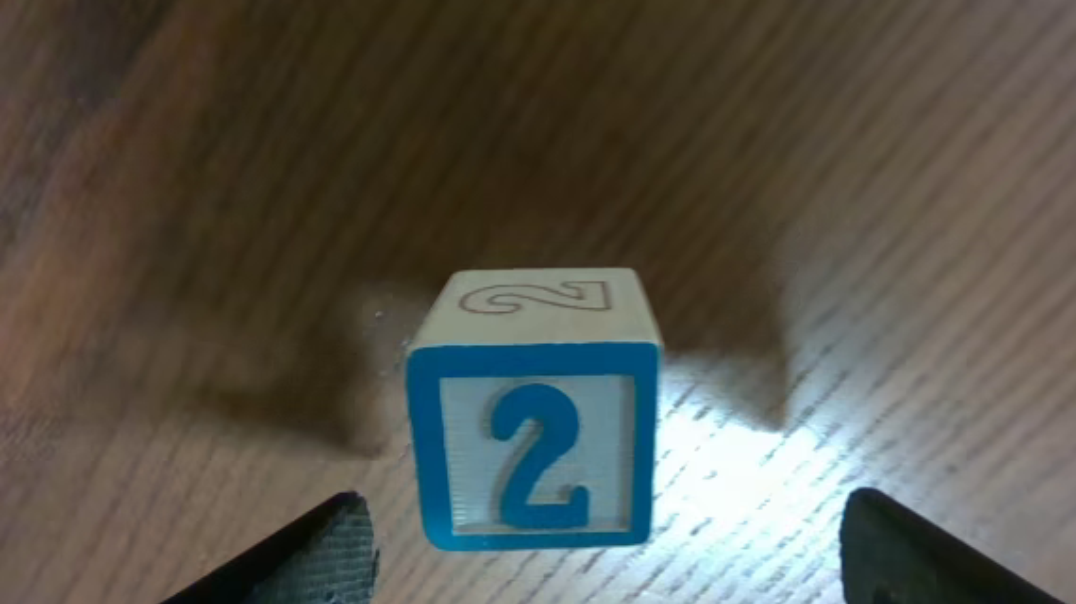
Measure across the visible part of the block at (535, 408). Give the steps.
Real span ≈ 2.8 cm
Opposite edges: (411, 411), (656, 406)
Span in pixels = √((656 − 411)² + (411 − 406)²) = 245 px
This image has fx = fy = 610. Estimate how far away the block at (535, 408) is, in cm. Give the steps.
Depth = focal length × real span / span in pixels = 610 × 2.8 / 245 = 7.0 cm
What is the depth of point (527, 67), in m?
0.088
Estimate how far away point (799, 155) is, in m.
0.094
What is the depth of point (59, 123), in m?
0.088
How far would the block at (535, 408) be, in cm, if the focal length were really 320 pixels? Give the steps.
Depth = focal length × real span / span in pixels = 320 × 2.8 / 245 = 3.7 cm
